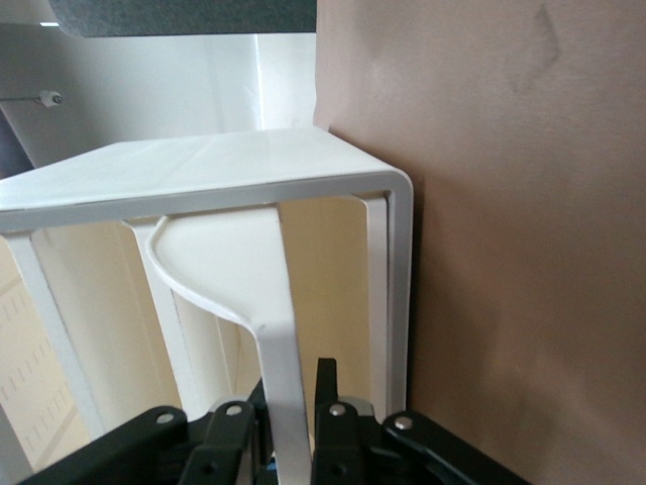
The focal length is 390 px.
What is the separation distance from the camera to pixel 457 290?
0.199 m

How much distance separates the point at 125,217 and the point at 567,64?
20.8 cm

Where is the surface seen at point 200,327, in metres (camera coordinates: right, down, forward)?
(-0.081, 0.052, 0.251)

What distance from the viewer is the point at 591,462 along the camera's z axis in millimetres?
118

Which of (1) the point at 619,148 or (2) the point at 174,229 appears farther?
(2) the point at 174,229

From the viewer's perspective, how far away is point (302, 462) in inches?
5.08

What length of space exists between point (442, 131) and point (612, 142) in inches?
4.11

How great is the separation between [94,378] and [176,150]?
0.734 ft

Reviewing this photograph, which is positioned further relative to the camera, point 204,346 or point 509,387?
point 204,346

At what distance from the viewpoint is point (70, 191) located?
0.229 meters

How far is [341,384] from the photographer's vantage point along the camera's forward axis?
32.7cm

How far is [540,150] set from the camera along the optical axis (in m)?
0.129

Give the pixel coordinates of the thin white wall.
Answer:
(273, 304)

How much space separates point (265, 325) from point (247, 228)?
3.32 inches

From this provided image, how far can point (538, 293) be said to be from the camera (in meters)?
0.136

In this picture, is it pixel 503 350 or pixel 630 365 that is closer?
pixel 630 365

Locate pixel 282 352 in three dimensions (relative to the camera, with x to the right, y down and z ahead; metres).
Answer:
(-0.014, 0.034, 0.126)

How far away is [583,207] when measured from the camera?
0.113 metres
